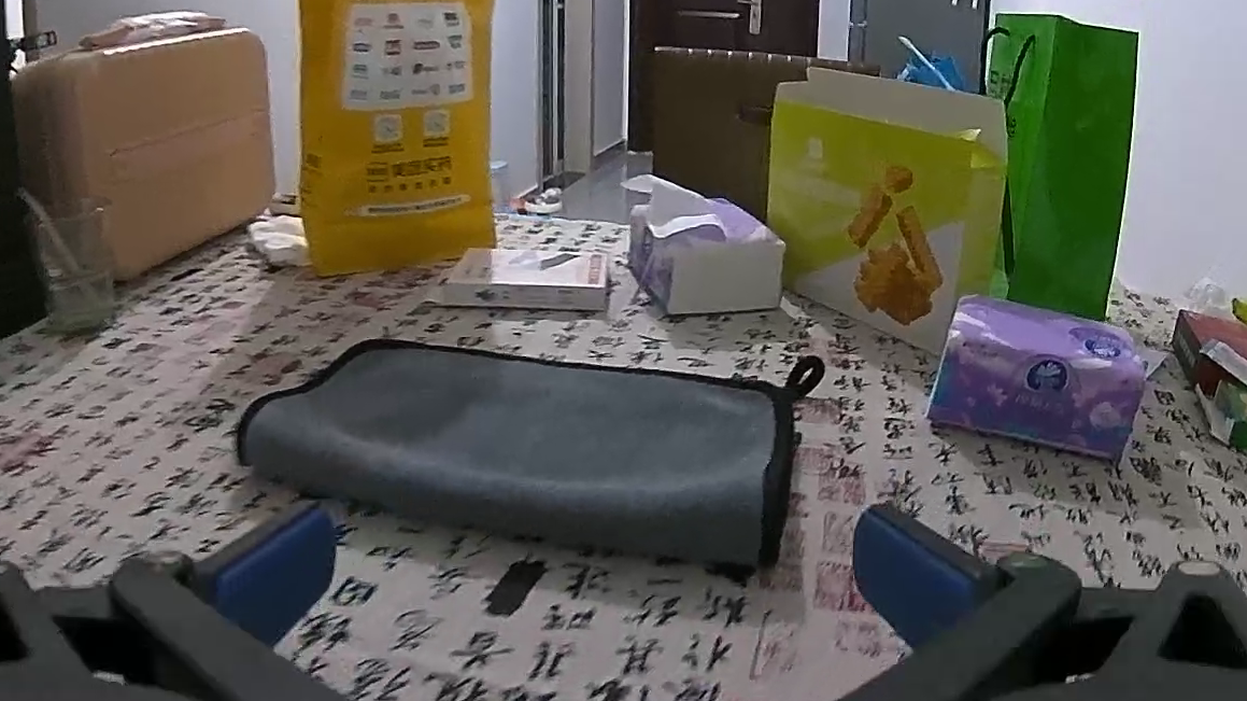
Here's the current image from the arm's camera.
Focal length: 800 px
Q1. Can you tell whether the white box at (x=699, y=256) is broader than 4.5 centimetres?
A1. yes

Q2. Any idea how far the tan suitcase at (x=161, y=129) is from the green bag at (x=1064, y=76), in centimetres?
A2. 81.2 centimetres

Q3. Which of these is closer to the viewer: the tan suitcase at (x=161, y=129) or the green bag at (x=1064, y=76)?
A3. the green bag

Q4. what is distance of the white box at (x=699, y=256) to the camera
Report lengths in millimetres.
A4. 627 millimetres

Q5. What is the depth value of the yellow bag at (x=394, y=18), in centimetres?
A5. 63.0 centimetres

